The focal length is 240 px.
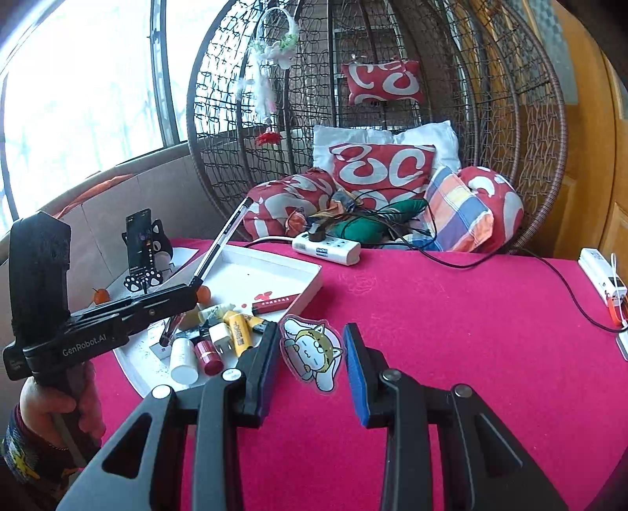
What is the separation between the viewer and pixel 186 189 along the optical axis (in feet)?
2.355

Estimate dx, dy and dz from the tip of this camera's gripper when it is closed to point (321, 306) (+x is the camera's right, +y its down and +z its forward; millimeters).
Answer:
(14, 24, 232)

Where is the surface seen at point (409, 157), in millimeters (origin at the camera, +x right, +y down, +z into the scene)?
(341, -376, 739)

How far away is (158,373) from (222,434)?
314 mm

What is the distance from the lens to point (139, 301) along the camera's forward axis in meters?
0.143

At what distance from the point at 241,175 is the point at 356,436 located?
0.744 m

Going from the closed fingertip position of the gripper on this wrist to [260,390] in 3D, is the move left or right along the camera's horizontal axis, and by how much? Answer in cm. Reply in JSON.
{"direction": "left", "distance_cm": 1.9}

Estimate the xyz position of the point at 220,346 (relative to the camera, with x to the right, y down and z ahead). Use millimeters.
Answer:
(-121, 108, 294)

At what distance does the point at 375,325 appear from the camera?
311 mm

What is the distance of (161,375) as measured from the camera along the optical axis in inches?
10.64

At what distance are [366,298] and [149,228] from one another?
1.558ft

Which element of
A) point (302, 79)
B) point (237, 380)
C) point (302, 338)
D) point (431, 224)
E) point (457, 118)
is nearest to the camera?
point (237, 380)

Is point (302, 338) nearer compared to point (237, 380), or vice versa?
point (237, 380)

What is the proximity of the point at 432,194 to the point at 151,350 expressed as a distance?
73.7cm

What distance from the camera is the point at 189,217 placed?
2.446ft

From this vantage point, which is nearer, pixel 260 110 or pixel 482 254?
pixel 482 254

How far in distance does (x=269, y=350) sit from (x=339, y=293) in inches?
11.28

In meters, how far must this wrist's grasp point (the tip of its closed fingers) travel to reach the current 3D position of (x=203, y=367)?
0.203

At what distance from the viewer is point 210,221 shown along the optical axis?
84.0 centimetres

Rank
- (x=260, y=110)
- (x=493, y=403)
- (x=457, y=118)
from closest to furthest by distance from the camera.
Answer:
(x=493, y=403)
(x=260, y=110)
(x=457, y=118)

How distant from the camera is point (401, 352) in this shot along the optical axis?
26.7 cm

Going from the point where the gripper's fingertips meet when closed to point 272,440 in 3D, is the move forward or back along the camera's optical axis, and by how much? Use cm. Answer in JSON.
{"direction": "forward", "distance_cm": 6.9}

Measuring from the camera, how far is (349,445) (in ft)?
0.604

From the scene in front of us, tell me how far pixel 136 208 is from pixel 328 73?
879mm

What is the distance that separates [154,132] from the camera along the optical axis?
706 mm

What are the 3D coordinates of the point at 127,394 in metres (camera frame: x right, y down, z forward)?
(-0.270, 0.188, 0.239)
